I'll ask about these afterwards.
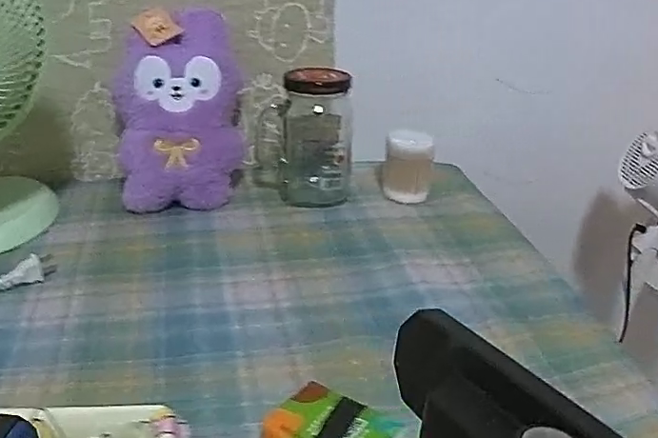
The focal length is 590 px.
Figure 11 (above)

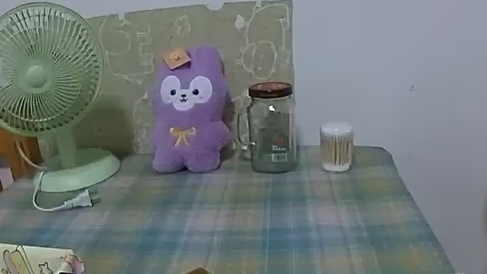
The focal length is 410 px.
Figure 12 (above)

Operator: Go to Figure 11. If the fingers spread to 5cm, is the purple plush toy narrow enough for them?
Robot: No.
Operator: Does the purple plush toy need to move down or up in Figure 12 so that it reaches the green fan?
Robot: up
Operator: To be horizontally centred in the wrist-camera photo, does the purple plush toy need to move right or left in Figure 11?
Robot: right
